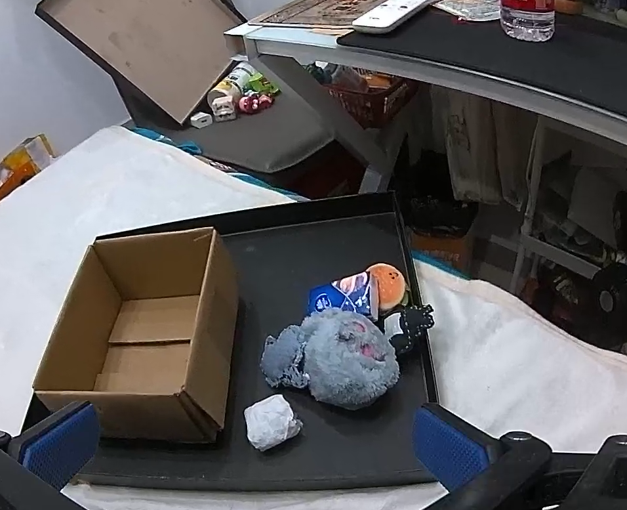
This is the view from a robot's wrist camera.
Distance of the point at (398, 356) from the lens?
approx. 456 mm
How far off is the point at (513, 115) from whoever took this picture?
approx. 744 mm
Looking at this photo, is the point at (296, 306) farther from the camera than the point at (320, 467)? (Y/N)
Y
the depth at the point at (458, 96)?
approx. 784 mm
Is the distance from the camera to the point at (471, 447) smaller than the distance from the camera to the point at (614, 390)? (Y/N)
Y
